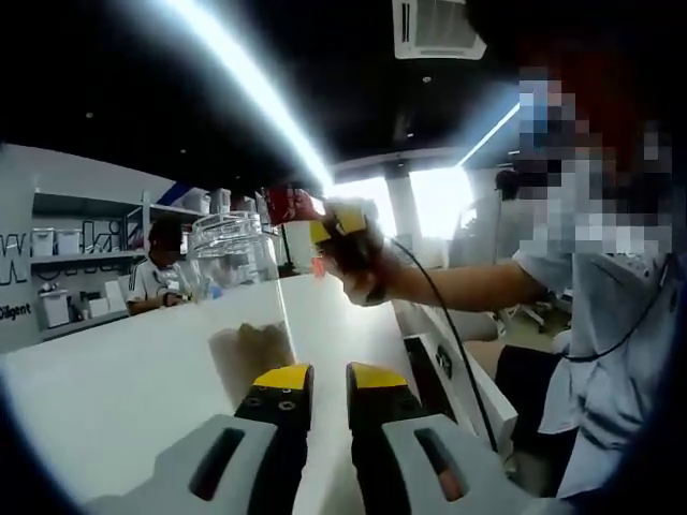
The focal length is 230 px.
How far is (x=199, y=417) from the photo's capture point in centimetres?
14.5

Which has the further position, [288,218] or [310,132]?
[310,132]

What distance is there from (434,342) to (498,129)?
4.292 m

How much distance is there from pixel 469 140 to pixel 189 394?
4.933 metres

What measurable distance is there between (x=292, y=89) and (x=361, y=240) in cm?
249.6

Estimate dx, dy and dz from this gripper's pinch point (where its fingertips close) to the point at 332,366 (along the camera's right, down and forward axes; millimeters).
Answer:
(-4, 74, 121)

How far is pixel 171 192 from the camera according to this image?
8.879 feet

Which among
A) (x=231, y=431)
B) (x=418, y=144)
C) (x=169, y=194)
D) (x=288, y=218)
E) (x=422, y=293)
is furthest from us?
(x=418, y=144)

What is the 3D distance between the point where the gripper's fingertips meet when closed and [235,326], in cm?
7.6

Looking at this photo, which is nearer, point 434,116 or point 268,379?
point 268,379

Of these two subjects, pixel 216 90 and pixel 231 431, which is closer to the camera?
pixel 231 431

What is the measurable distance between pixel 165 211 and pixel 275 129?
5.815 ft

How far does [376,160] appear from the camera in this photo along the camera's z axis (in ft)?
13.713

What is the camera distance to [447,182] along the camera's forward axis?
4726mm

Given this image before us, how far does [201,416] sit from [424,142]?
14.992ft

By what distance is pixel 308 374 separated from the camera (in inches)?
3.82

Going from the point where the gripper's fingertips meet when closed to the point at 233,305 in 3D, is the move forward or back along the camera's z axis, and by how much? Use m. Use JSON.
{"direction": "forward", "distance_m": 0.025}

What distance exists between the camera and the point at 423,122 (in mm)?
2902

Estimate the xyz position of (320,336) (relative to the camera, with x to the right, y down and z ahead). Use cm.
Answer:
(-2.9, 12.5, 35.7)

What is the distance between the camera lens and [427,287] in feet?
1.047

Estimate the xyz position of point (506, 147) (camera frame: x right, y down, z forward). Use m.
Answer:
(3.503, -2.345, 3.301)

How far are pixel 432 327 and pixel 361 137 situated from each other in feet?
12.040

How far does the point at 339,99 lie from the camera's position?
223.2 centimetres

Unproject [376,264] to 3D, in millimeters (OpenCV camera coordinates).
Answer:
(50, 6, 297)

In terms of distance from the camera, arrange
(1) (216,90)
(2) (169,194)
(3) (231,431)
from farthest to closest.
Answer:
(2) (169,194), (1) (216,90), (3) (231,431)

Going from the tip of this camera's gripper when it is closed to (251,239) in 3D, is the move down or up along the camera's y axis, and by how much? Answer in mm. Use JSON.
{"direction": "up", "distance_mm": 66}

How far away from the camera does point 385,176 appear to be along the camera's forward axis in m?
4.988
